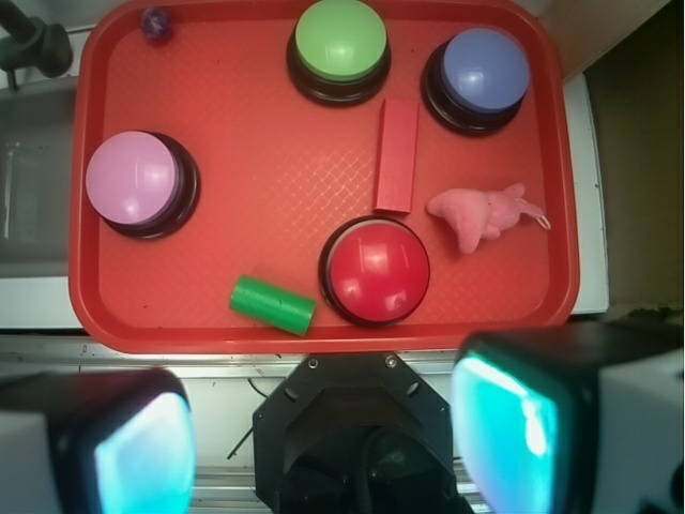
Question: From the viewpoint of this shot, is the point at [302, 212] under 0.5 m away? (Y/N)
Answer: Y

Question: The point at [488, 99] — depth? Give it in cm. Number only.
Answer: 26.4

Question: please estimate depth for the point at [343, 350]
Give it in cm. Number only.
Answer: 27.1

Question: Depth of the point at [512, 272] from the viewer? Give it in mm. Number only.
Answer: 289

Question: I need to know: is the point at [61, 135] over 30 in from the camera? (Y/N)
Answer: N

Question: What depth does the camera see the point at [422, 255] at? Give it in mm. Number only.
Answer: 265

